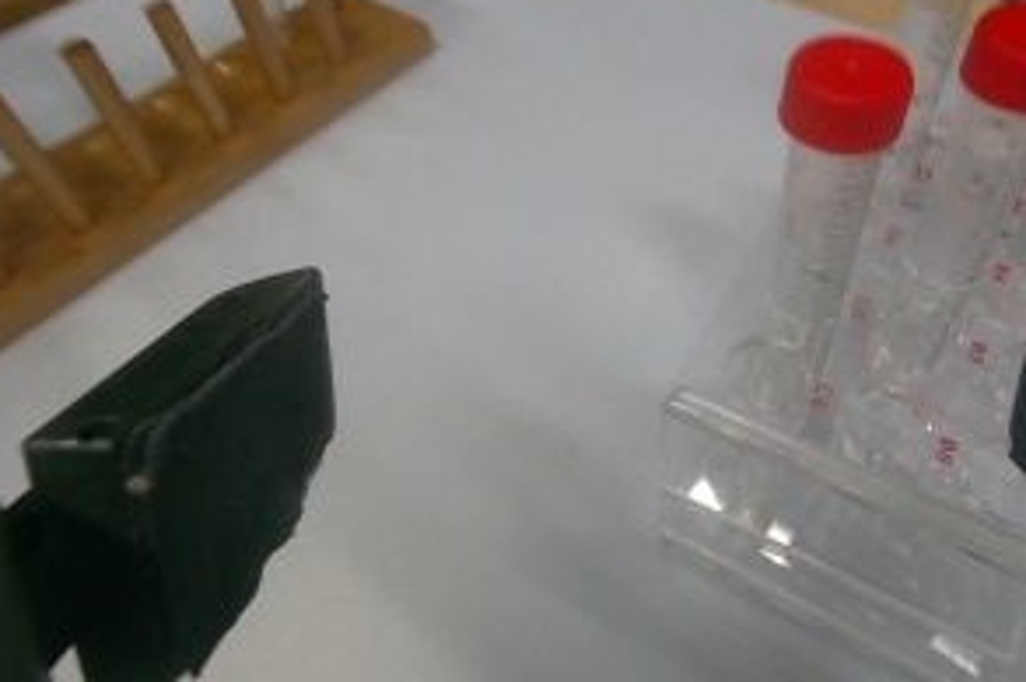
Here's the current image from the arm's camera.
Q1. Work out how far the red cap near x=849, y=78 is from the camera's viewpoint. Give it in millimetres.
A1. 123 millimetres

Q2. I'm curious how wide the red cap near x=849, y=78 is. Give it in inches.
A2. 0.8 inches

